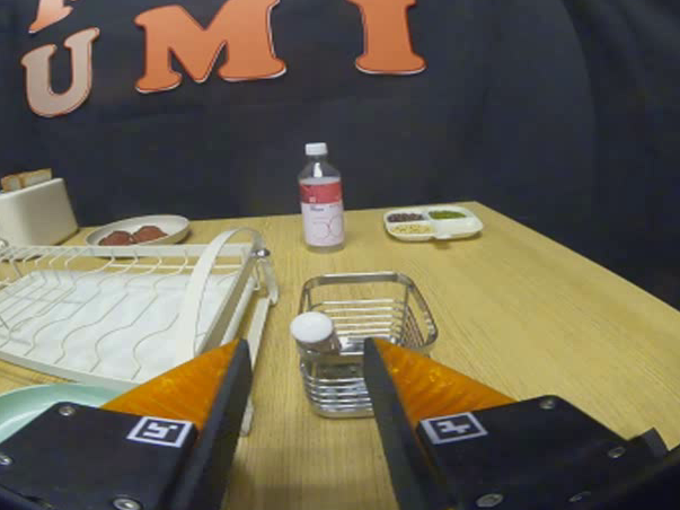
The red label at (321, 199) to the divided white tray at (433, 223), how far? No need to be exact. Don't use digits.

Twenty-one centimetres.

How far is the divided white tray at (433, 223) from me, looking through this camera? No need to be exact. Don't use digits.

Sixty centimetres.

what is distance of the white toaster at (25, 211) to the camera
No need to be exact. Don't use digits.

Forty-seven centimetres.

